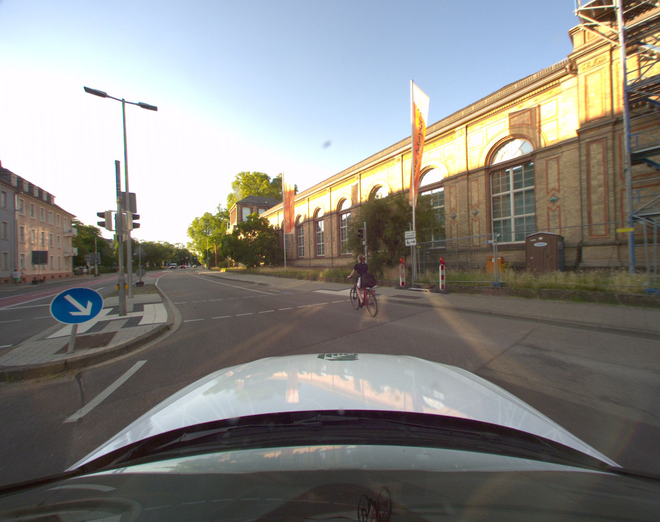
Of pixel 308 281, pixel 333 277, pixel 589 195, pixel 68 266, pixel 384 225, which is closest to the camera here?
pixel 589 195

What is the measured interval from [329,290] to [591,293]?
9923mm

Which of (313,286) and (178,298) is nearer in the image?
(178,298)

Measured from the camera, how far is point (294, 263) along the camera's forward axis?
34.9m

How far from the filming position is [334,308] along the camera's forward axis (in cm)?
823

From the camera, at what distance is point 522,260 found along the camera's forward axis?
42.3 ft

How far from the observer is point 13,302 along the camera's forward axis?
40.3 feet

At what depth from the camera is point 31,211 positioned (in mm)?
32990

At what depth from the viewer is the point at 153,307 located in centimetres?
888

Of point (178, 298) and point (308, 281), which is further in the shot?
point (308, 281)

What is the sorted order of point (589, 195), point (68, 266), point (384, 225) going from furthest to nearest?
1. point (68, 266)
2. point (384, 225)
3. point (589, 195)

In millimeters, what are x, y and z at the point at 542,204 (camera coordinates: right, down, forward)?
(10267, -2677, 12197)

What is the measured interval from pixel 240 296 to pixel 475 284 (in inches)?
403

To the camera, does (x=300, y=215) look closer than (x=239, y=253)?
Yes

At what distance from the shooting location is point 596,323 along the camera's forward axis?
5312mm

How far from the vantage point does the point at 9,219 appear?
28.5 metres

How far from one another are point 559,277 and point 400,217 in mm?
7094

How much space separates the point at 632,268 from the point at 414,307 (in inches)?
288

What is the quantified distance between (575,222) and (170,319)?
647 inches

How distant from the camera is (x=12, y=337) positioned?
5.53 m

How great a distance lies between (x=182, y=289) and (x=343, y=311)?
482 inches

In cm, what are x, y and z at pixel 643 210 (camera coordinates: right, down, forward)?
(982, -155, 786)

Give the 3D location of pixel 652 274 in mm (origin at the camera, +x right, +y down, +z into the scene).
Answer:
(10054, 480, 7796)
